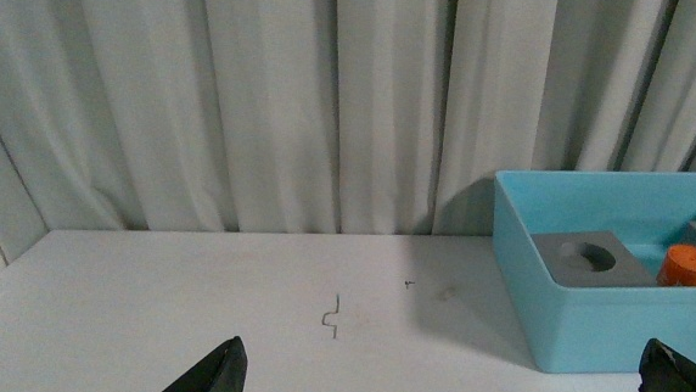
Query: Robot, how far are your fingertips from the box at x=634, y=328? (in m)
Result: 0.369 m
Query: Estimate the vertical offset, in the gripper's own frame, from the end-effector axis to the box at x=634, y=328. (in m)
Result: down 0.198 m
